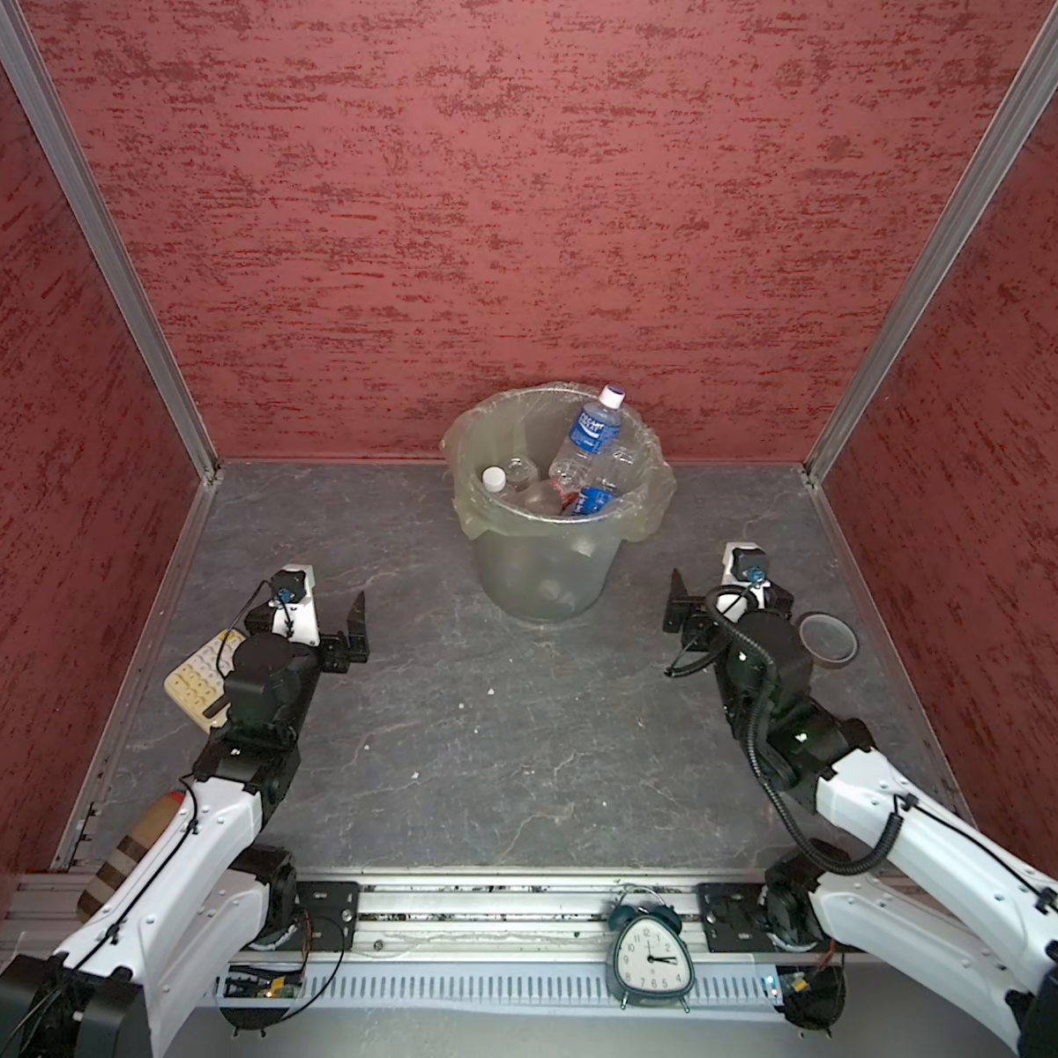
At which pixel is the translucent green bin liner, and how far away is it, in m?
(549, 456), 0.970 m
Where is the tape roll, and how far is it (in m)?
(826, 639), 1.003 m
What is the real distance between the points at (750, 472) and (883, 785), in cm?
78.2
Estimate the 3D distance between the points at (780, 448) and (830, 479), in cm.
11.4
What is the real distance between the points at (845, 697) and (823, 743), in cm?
42.5
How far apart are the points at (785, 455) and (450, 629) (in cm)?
75.1
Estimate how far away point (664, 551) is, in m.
1.12
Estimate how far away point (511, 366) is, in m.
1.09
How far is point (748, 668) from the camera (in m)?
0.60
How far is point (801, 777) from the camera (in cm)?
58.1
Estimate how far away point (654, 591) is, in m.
1.06
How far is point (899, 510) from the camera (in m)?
1.03
